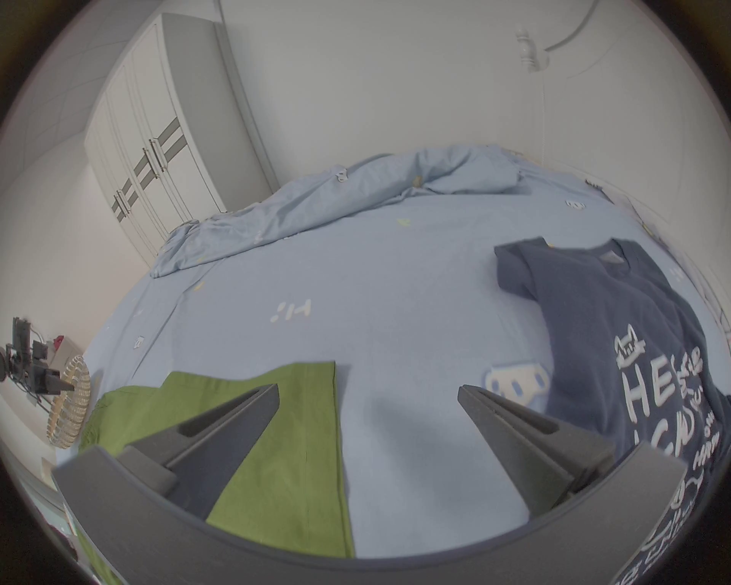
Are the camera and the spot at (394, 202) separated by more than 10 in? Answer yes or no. yes
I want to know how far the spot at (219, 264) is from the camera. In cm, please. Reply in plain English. Seen from the camera, the spot at (219, 264) lies at a depth of 40.3 cm.
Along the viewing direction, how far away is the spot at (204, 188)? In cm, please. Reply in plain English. The spot at (204, 188) appears at a camera distance of 83.8 cm.
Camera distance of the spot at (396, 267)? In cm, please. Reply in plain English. The distance between the lens and the spot at (396, 267) is 23.2 cm.
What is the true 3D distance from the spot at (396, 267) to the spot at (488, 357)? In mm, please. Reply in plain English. The distance of the spot at (396, 267) from the spot at (488, 357) is about 140 mm.
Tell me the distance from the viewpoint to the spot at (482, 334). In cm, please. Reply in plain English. The distance between the lens and the spot at (482, 334) is 14.3 cm.
